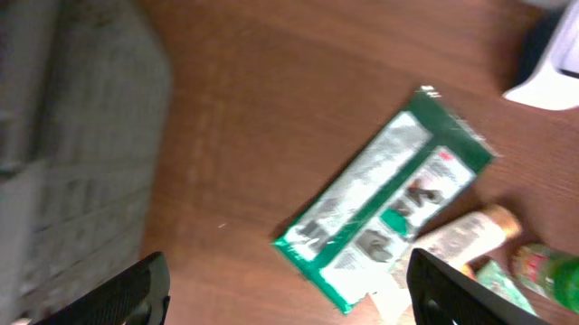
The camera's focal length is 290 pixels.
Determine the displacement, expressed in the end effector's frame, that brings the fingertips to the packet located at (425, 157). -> 7.3 in to the right, 3.9 in down and 11.5 in forward.
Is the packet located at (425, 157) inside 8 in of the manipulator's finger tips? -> No.
